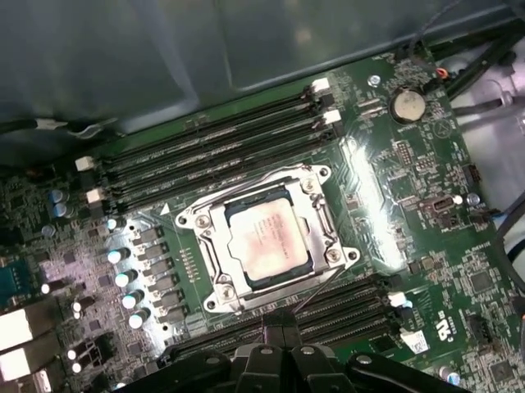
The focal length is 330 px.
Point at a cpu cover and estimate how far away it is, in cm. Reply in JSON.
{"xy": [316, 232], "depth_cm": 20.0}
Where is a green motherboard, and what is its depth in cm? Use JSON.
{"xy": [410, 175], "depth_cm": 21.1}
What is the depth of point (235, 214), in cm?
20.0
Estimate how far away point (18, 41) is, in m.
0.105
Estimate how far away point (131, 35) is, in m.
0.120
